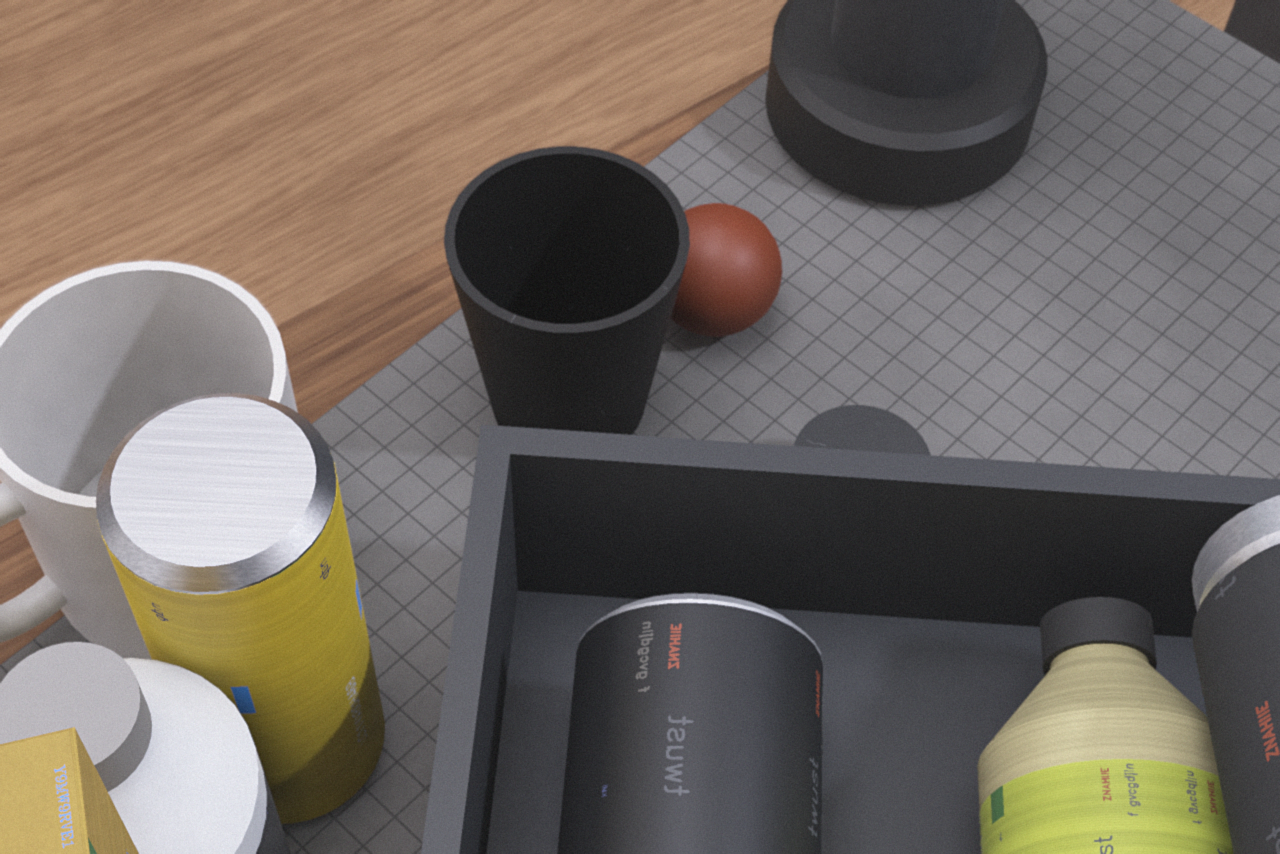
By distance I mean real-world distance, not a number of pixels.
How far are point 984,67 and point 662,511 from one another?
0.220 m

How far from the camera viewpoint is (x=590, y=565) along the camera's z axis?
529 millimetres

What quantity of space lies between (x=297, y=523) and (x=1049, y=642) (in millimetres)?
210

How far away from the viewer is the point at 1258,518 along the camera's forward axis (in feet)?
1.479

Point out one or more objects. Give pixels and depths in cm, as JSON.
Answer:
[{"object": "bottle", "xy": [1102, 749], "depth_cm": 44.8}, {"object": "can", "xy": [251, 584], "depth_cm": 39.8}]

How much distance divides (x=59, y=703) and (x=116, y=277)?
0.544 ft

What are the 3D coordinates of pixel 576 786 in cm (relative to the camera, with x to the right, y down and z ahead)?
(-1.6, 8.9, 45.7)

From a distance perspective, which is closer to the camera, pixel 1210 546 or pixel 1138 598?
pixel 1210 546

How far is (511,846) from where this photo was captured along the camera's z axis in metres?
0.498

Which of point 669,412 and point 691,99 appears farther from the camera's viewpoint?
point 691,99

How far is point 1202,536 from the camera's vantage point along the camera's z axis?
49.6 centimetres

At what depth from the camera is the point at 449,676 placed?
0.447 m

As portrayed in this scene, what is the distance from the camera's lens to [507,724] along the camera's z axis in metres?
0.519

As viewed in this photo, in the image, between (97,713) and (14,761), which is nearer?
(14,761)

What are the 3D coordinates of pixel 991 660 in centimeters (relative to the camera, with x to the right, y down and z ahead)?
(10.2, 6.8, 53.5)

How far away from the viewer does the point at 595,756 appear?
45.5 centimetres

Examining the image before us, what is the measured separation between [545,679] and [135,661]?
0.138 meters

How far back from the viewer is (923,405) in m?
0.591
